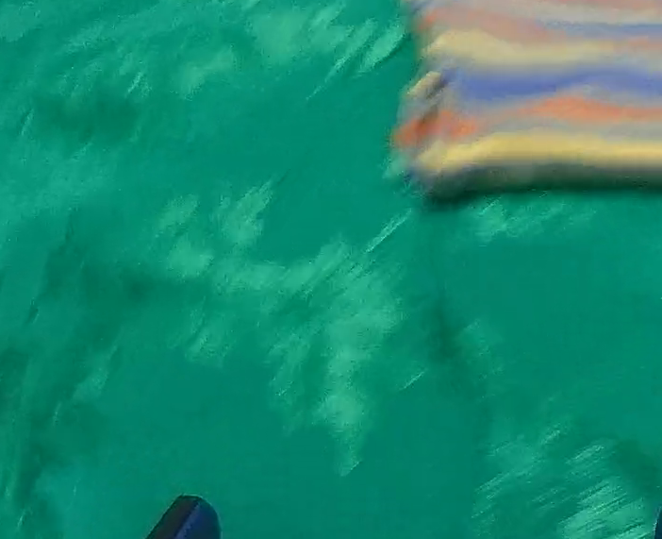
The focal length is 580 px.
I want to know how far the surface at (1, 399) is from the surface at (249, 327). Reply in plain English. The surface at (249, 327) lies at a distance from the surface at (1, 399) of about 9.6 cm.
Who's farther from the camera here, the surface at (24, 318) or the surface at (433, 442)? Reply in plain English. Of the surface at (24, 318) and the surface at (433, 442), the one sitting further away is the surface at (24, 318).
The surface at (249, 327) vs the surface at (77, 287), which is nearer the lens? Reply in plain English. Looking at the surface at (249, 327) and the surface at (77, 287), what sits nearer the lens is the surface at (249, 327).
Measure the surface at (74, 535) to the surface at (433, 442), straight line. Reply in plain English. Straight-line distance, the surface at (74, 535) to the surface at (433, 442): 10.5 cm.
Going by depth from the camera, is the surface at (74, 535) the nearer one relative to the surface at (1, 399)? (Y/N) Y
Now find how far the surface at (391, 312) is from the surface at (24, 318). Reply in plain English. Taking depth into account, the surface at (24, 318) and the surface at (391, 312) are 14.3 cm apart.
